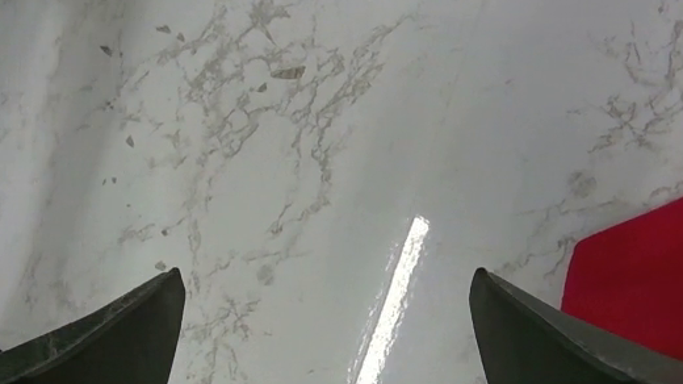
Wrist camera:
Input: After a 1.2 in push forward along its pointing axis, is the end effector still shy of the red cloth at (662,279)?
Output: Yes.
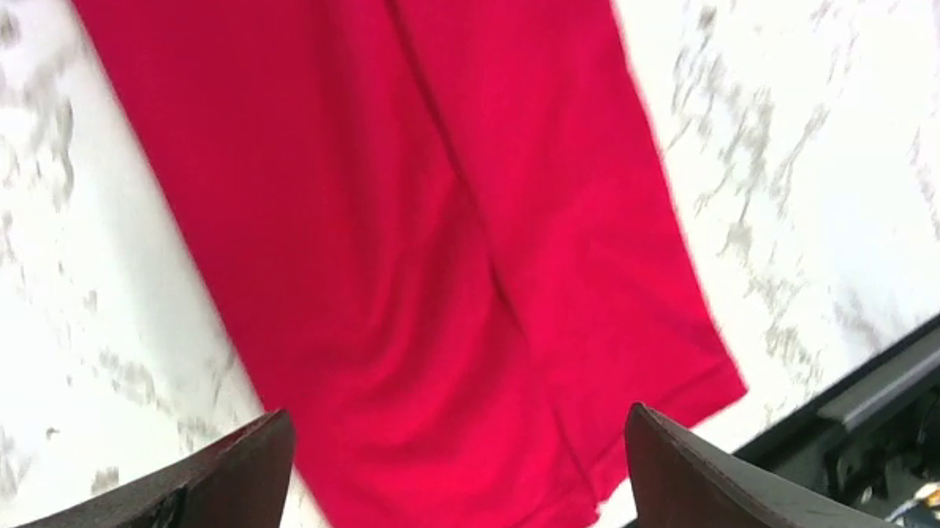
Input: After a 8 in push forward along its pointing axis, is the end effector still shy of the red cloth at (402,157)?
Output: No.
